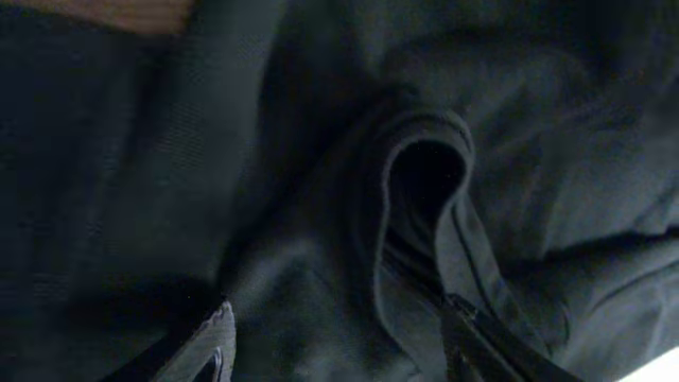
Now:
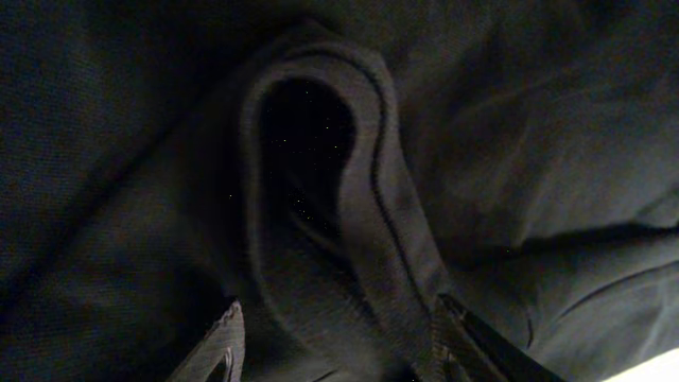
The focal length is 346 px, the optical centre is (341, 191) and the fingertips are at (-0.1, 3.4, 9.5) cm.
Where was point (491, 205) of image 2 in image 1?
[520, 223]
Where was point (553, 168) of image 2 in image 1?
[563, 189]
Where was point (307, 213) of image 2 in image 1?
[391, 236]
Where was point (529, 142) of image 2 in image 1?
[546, 169]
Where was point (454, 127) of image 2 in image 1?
[491, 160]
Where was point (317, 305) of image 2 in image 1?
[412, 313]
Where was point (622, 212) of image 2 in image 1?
[620, 223]
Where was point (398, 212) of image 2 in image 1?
[469, 233]
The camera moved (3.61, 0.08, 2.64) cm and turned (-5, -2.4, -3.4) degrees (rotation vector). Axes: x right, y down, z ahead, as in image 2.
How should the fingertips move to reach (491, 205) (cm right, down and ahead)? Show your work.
In image 1: (520, 223)
Lens distortion: small
Without the rotation = (520, 223) rotated by (5, 2.4, 3.4) degrees = (536, 204)
Parallax in x = 536 - 491 = 45 px
Pixels from centre = 536 - 341 = 195 px
Depth = (focal length · move right - pixels from centre · move ahead) / parallax = (346 · 3.61 - 195 · 2.64) / 45 = (1249.06 - 514.8) / 45 = 734.26 / 45 = 16.3 cm
Right of the camera = (x - centre x) · depth / focal length = (491 - 341) · 16.3 / 346 = 7.1 cm
Down from the camera = (y - centre y) · depth / focal length = (205 - 191) · 16.3 / 346 = 0.7 cm
From the fingertips = (right, down, depth) - fingertips = (7.1, 0.7, 16.3) - (-0.1, 3.4, 9.5) = (7.2, -2.7, 6.8) cm
Between the fingers? no
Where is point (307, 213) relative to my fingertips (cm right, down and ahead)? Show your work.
In image 1: (391, 236)
Lens distortion: small
Without the rotation = (391, 236) rotated by (5, 2.4, 3.4) degrees = (404, 209)
Parallax in x = 404 - 307 = 97 px
Pixels from centre = 404 - 341 = 63 px
Depth = (focal length · move right - pixels from centre · move ahead) / parallax = (346 · 3.61 - 63 · 2.64) / 97 = (1249.06 - 166.32) / 97 = 1082.74 / 97 = 11.2 cm
Right of the camera = (x - centre x) · depth / focal length = (307 - 341) · 11.2 / 346 = -1.1 cm
Down from the camera = (y - centre y) · depth / focal length = (213 - 191) · 11.2 / 346 = 0.7 cm
From the fingertips = (right, down, depth) - fingertips = (-1.1, 0.7, 11.2) - (-0.1, 3.4, 9.5) = (-1.0, -2.7, 1.7) cm
Between the fingers? no
